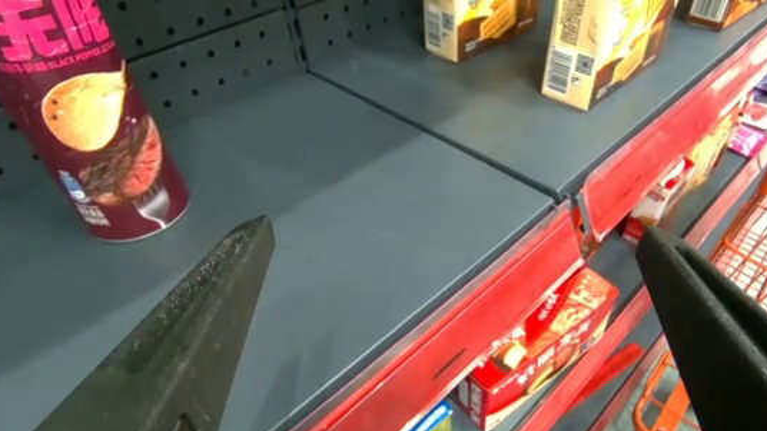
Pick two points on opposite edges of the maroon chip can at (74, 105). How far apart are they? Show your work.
Real size ≈ 5.9 cm
Endpoints: (28, 138), (125, 70)
Size in the image = sqrt((125 - 28)^2 + (138 - 70)^2) = 118 px
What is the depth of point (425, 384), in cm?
25.2
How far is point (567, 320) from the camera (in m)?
0.58
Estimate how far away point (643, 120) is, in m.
0.35
